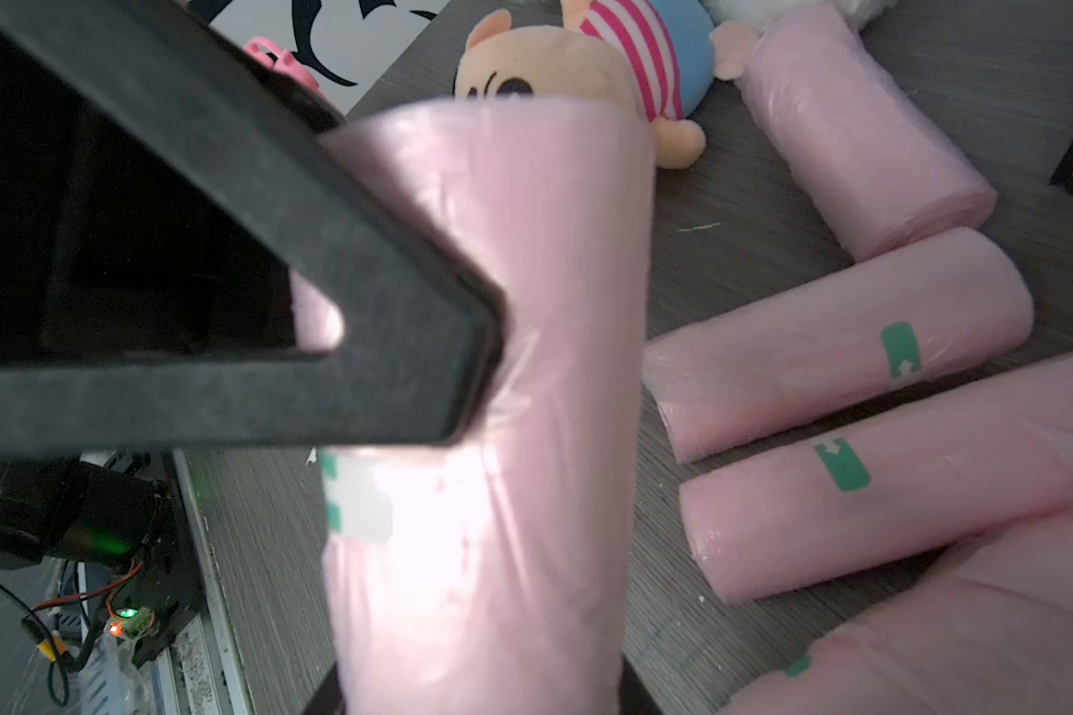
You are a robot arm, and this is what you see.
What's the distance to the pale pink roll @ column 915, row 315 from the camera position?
18.7 cm.

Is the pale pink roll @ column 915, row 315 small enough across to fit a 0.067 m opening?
Yes.

